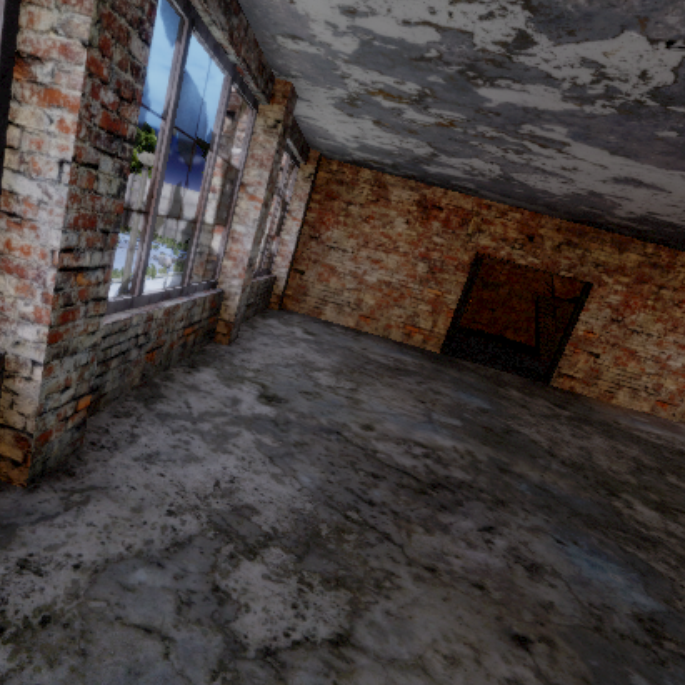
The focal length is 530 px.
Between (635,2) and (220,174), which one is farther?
(220,174)

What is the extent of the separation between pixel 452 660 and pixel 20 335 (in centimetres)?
253

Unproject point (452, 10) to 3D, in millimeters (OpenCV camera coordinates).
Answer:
(676, -2135, 3867)

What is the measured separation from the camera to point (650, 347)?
471 inches

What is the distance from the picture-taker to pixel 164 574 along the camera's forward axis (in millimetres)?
2269

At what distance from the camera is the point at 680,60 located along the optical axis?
12.7ft

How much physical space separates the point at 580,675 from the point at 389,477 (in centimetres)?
191

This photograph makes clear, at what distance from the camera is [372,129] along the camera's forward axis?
25.8 feet

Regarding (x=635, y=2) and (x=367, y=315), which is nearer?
(x=635, y=2)

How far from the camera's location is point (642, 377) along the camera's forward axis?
39.6 ft

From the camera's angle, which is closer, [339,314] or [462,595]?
[462,595]

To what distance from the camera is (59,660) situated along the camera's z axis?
1.65 meters

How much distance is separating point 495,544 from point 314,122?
675 centimetres

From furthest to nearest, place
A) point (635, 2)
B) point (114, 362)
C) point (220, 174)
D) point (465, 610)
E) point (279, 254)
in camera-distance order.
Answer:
point (279, 254) > point (220, 174) > point (114, 362) > point (635, 2) > point (465, 610)

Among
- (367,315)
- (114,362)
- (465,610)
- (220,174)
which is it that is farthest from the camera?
(367,315)

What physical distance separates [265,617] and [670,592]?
3.06m

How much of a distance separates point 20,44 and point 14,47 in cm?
3

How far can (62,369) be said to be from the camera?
8.63 feet

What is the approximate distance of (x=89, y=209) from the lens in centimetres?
252

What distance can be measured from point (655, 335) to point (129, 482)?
1175 centimetres

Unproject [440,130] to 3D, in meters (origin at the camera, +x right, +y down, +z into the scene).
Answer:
(1.13, -2.53, 7.03)

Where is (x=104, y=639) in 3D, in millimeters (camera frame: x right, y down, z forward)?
(-897, 1122, 1808)

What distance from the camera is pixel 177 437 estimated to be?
147 inches
